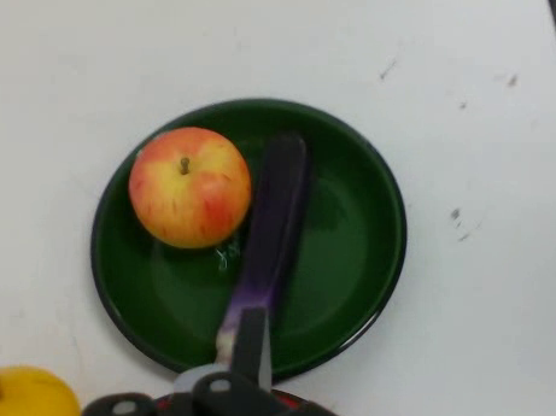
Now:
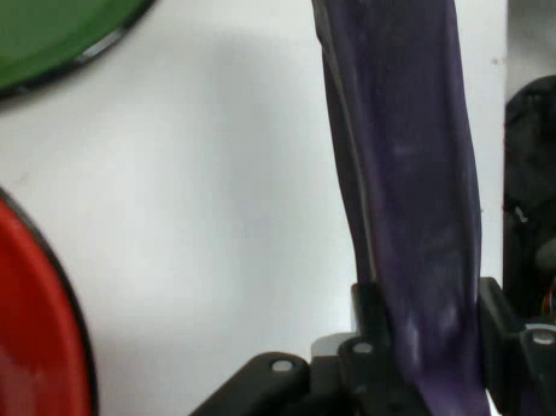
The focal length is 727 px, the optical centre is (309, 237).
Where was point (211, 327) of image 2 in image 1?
out of view
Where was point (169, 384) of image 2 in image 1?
out of view
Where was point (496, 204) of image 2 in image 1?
out of view
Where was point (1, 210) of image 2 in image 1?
out of view
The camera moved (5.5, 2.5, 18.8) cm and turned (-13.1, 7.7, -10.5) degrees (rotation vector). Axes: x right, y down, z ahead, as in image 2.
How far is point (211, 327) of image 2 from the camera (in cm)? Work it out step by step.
Same point in image 1: out of view, so can't triangulate
Depth by eye ≈ 29.9 cm
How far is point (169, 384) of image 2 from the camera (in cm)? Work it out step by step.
Same point in image 1: out of view, so can't triangulate
Depth by eye ≈ 29.3 cm
